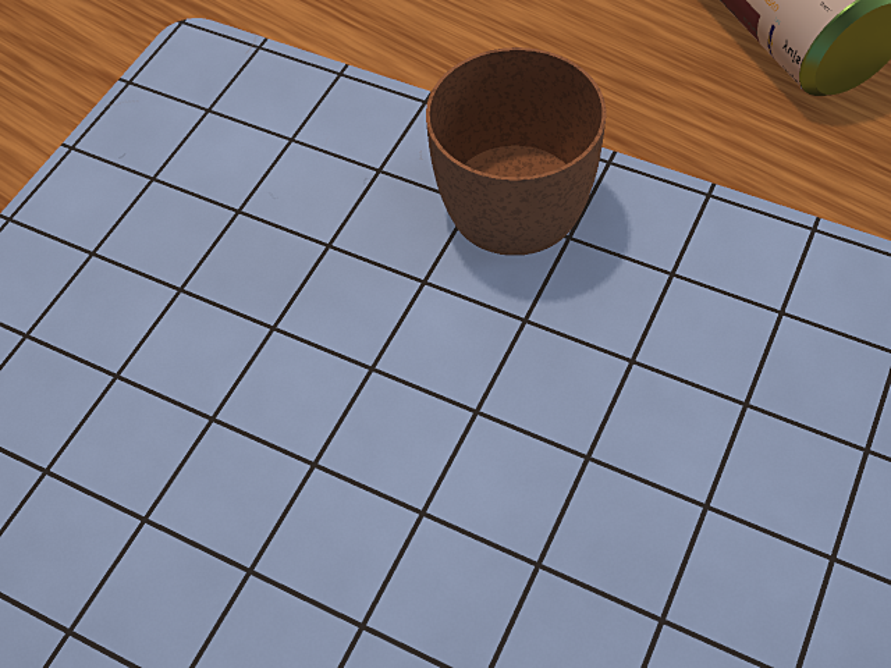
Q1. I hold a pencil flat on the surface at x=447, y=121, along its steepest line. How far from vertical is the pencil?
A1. 4°

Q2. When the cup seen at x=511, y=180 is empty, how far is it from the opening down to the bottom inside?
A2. 5 cm

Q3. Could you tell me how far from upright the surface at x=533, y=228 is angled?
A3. 7°

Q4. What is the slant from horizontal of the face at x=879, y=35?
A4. 90°

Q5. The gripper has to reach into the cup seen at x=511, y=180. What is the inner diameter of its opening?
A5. 6 cm

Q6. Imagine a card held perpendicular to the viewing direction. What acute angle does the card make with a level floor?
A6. 32°

